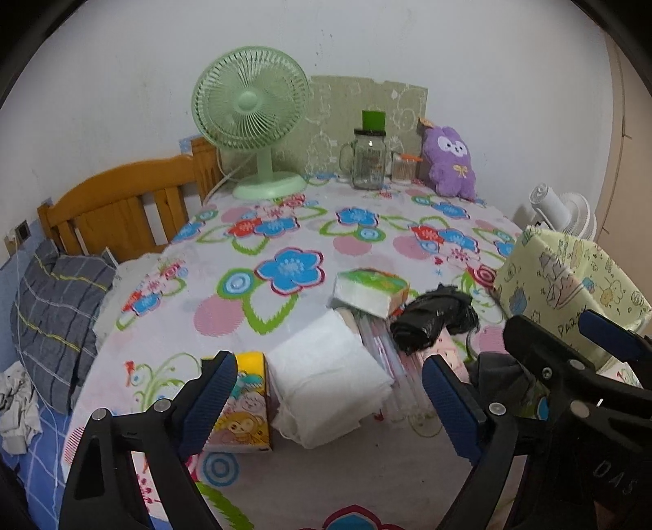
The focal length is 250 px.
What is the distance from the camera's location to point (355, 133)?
469mm

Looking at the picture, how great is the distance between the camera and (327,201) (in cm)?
47.2

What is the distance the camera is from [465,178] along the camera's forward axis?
0.512m

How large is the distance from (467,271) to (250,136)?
1.367 ft

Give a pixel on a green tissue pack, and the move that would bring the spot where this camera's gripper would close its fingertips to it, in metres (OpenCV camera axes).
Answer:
[368, 292], offset (0.033, -0.029, 0.075)

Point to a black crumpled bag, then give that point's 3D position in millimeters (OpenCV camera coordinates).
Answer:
(431, 321), at (77, 28, 175)

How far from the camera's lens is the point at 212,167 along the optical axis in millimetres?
554

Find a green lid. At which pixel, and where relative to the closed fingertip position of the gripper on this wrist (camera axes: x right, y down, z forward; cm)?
[373, 121], offset (9.6, -38.0, 31.2)

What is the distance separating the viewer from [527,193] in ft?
2.197

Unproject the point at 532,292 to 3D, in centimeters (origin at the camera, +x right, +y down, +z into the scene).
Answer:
(19.9, 0.8, 18.5)

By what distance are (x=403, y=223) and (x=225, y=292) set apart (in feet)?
0.984

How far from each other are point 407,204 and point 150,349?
1.614 ft

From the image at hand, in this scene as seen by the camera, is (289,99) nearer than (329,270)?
No

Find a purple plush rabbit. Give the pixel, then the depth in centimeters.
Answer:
[450, 162], 50.9 centimeters

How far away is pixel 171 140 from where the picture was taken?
513mm

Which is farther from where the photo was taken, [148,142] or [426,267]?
[148,142]

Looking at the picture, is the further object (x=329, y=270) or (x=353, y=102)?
(x=353, y=102)

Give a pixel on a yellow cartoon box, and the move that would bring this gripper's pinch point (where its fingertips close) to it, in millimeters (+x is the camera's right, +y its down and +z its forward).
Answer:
(244, 407), offset (-54, 45, 11)

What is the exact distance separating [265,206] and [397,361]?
0.391 m

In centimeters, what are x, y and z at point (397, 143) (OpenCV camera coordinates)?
(18.8, -38.7, 59.1)

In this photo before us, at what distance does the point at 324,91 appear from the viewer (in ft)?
1.620

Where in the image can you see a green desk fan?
[253, 122]

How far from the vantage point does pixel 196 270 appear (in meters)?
0.295
